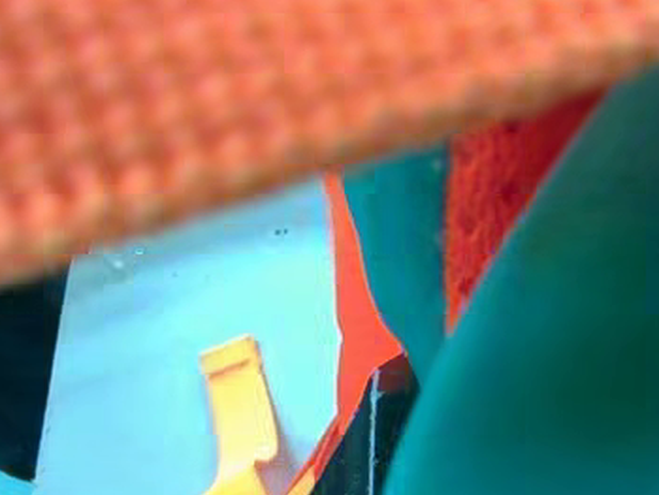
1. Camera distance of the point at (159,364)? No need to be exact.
~34 cm
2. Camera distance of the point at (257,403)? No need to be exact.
~31 cm
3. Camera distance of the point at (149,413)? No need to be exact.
~32 cm
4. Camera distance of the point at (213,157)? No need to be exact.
~4 cm
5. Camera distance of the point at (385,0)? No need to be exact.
~4 cm
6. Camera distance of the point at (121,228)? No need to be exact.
~4 cm
